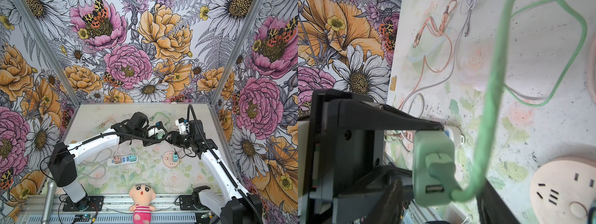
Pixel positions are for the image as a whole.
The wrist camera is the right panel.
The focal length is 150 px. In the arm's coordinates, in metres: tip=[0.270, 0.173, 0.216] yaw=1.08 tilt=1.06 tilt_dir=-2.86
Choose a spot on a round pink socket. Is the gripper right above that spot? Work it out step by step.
Round pink socket: at (575, 188)
Going straight down, the gripper lands at: (437, 184)
Error right in the image ≈ 0.035 m
Error up in the image ≈ -0.029 m
Image right, in the arm's axes = (cos(yaw), sin(yaw)) = (cos(1.08), sin(1.08)) = (0.471, 0.882)
Image up, in the arm's axes = (-sin(yaw), cos(yaw)) = (-0.882, 0.471)
Move = error right · image right + error up · image up = 0.035 · (0.471, 0.882) + (-0.029) · (-0.882, 0.471) = (0.042, 0.017) m
New position = tip + move = (0.270, 0.173) + (0.042, 0.017) = (0.312, 0.190) m
Distance to move = √(0.042² + 0.017²) = 0.045 m
Lined up (within 0.02 m)? 0.045 ≥ 0.02, so no
